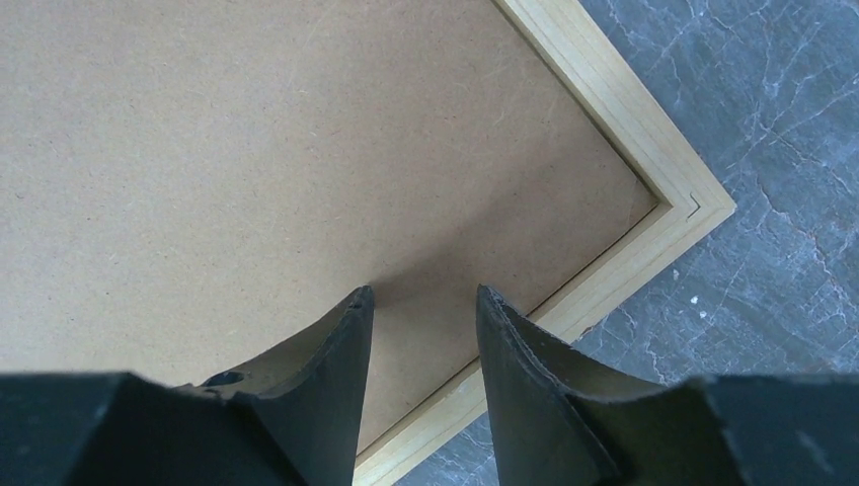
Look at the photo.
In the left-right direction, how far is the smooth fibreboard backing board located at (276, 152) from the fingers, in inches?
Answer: That's 1.9 in to the left.
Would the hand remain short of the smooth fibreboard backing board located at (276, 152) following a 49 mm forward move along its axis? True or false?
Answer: false
